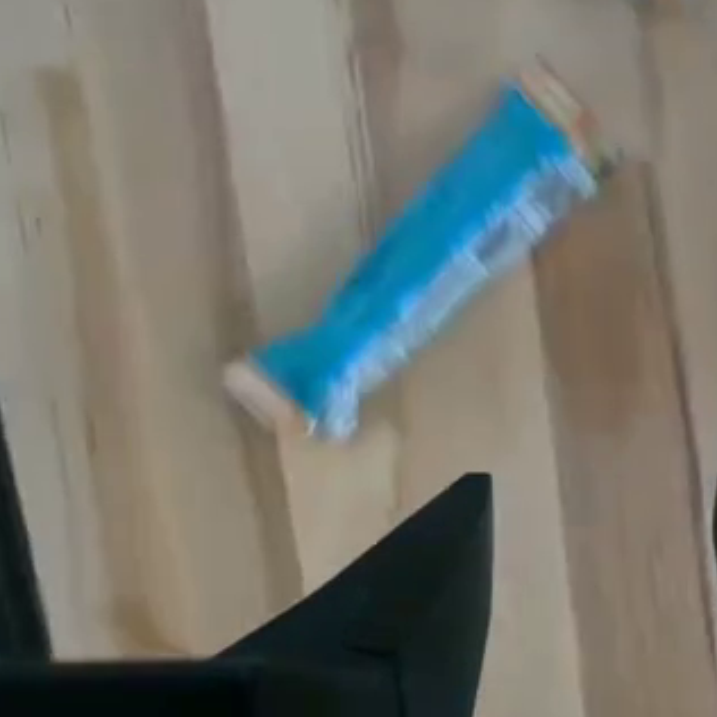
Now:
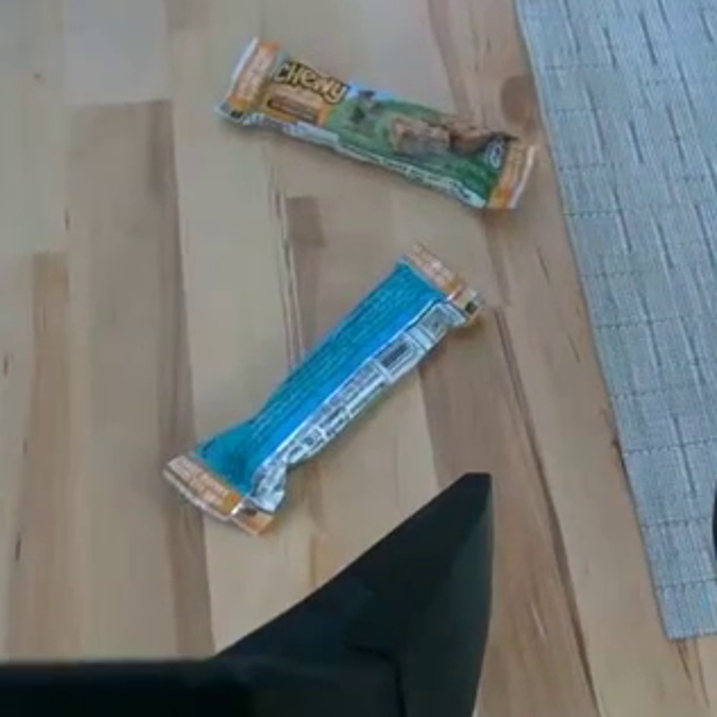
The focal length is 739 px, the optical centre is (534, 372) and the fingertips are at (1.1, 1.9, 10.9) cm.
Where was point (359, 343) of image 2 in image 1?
[450, 223]
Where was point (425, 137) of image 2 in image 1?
out of view
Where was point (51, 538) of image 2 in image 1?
[123, 449]
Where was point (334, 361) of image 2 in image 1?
[417, 248]
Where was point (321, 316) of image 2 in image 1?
[401, 167]
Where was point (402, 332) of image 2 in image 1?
[508, 211]
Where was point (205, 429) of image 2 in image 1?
[268, 325]
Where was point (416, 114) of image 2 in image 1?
out of view
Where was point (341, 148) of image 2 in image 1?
out of view
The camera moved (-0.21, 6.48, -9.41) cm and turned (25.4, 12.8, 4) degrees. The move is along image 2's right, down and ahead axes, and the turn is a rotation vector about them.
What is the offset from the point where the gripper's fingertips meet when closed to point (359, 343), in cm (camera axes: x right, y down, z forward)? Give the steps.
In image 1: (450, 223)
Lens distortion: small
With the camera's turn undone = (450, 223) rotated by (-25.4, -12.8, -4) degrees = (272, 571)
Shift in y = 571 - 343 = 228 px
Pixels from centre = 571 - 372 = 199 px
Depth = (focal length · move down - pixels from centre · move ahead) / shift = (739 · 6.48 - 199 · (-9.41)) / 228 = (4788.72 - (-1872.59)) / 228 = 6661.31 / 228 = 29.2 cm
Right of the camera = (x - centre x) · depth / focal length = (359 - 534) · 29.2 / 739 = -6.9 cm
Down from the camera = (y - centre y) · depth / focal length = (343 - 372) · 29.2 / 739 = -1.1 cm
Offset = (right, down, depth) - fingertips = (-6.9, -1.1, 29.2) - (1.1, 1.9, 10.9) = (-8.0, -3.0, 18.3) cm
Between the fingers? no
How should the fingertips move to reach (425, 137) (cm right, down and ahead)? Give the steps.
In image 1: out of view, so can't triangulate
Depth by eye ≈ 32.0 cm
Right of the camera = (x - centre x) · depth / focal length = (425 - 534) · 32.0 / 739 = -4.7 cm
Down from the camera = (y - centre y) · depth / focal length = (137 - 372) · 32.0 / 739 = -10.2 cm
Offset = (right, down, depth) - fingertips = (-4.7, -10.2, 32.0) - (1.1, 1.9, 10.9) = (-5.8, -12.1, 21.1) cm
Between the fingers? no
